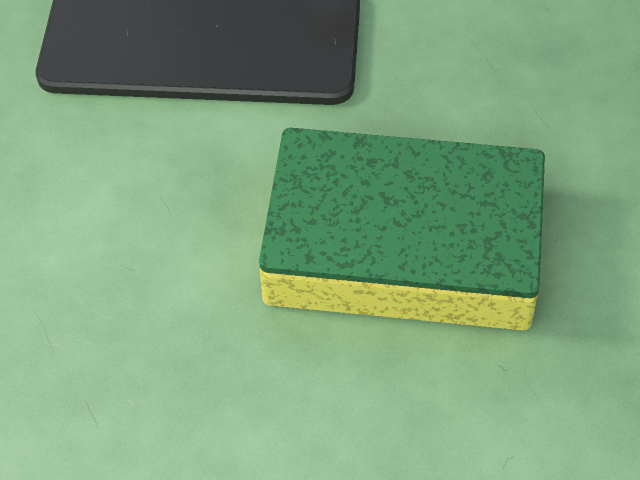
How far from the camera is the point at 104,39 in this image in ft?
2.166

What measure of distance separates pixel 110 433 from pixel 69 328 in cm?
5.4

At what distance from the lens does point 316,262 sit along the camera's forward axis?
21.85 inches

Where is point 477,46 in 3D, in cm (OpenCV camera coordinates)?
(7.7, -9.5, 66.5)

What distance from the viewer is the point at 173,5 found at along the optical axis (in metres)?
0.673

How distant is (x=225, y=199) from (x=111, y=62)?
9.6 cm

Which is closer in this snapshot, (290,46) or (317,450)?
(317,450)

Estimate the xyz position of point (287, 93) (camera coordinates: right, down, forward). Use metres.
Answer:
(-0.015, -0.069, 0.640)

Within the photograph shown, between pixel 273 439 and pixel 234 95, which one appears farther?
pixel 234 95

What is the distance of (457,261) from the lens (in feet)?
1.818

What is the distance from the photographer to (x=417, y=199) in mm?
572

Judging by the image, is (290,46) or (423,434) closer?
(423,434)

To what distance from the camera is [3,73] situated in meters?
0.660

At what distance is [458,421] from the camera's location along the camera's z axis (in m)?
0.548

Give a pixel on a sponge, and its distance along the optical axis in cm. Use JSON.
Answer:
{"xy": [404, 228], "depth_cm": 56.4}

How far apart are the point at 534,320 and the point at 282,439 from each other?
0.119 metres

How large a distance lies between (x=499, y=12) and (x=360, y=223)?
17.1 cm

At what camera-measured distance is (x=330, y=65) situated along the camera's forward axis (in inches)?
25.52
